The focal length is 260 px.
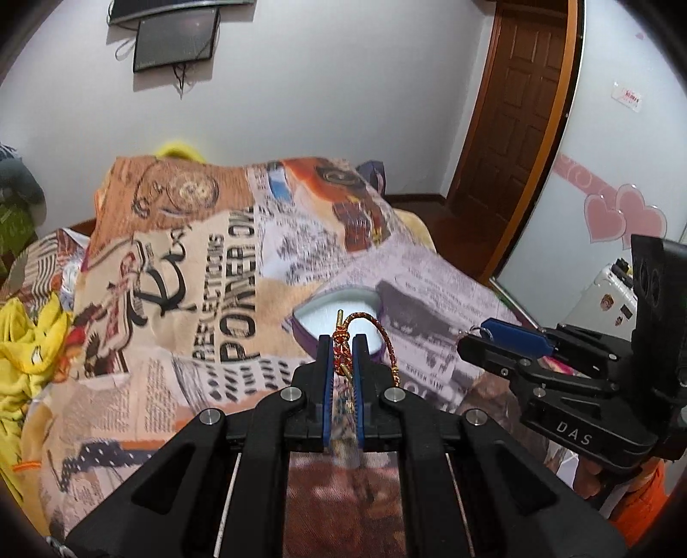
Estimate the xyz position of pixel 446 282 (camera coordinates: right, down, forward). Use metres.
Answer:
(0.156, 0.009, 0.386)

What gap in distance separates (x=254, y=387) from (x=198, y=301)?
0.142m

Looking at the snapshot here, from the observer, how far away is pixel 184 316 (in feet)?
0.818

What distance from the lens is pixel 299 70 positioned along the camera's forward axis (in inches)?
42.00

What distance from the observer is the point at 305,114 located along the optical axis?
1.264 meters

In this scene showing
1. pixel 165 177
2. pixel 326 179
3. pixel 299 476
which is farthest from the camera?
pixel 326 179

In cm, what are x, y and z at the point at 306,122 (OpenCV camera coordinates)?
(-21.6, -87.0, 130.4)

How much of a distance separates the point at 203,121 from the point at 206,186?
847 mm

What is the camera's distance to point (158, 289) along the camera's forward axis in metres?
0.254

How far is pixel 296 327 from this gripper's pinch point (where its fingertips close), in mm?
144

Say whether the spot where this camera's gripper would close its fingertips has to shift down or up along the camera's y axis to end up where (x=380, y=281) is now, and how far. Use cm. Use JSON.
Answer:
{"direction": "up", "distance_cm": 2.9}

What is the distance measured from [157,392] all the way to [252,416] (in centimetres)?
16.0

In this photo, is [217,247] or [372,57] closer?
[217,247]

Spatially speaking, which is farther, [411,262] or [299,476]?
[411,262]

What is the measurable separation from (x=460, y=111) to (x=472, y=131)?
19.6 centimetres

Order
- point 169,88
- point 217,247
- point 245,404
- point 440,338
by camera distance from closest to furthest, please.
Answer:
point 245,404
point 440,338
point 217,247
point 169,88

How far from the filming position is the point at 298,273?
35.3 cm

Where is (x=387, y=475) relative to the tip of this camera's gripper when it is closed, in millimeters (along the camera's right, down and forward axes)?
(34, 121, 32)

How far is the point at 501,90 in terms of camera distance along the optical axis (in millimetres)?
1349

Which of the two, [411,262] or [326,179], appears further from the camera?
[326,179]

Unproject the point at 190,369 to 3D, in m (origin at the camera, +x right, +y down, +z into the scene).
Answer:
(-0.132, 0.080, 0.190)

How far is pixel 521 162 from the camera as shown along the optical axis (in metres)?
1.429

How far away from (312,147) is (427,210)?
1126 millimetres

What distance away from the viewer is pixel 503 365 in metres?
0.123

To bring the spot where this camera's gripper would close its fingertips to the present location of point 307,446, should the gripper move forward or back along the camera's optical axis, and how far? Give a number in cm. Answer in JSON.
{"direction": "back", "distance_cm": 6.4}

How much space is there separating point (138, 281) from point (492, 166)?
84.47 inches

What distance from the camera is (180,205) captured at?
472 millimetres
